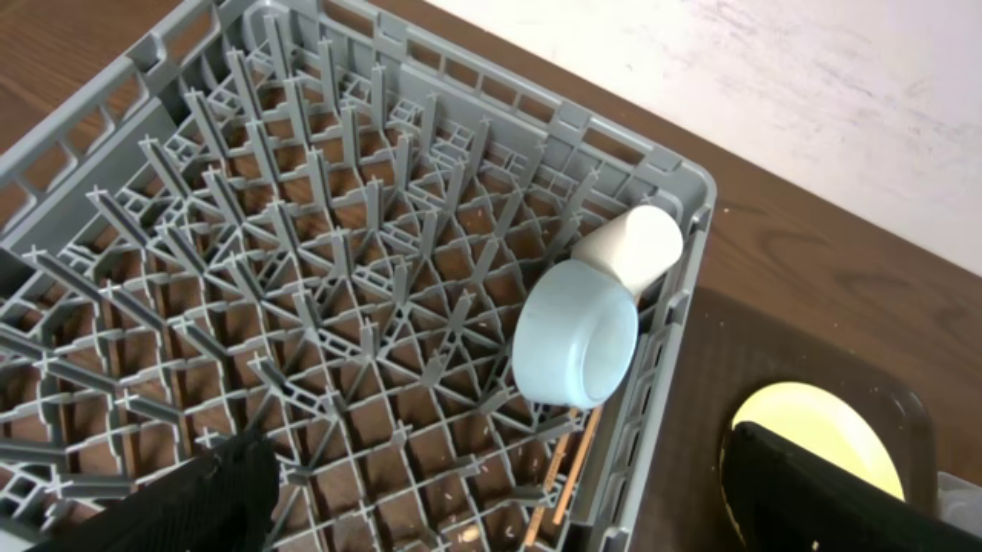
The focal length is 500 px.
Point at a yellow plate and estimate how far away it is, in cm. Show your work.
Pixel: (800, 411)
Opposite edges: (752, 396), (889, 457)
Size in pixels = √((889 − 752)² + (457 − 396)²) = 150 px
True size ≈ 14.4 cm
Depth = focal length × true size / size in pixels = 500 × 14.4 / 150 = 48.0 cm
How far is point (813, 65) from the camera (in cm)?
50.0
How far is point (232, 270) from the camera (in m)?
0.403
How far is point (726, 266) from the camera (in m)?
0.553
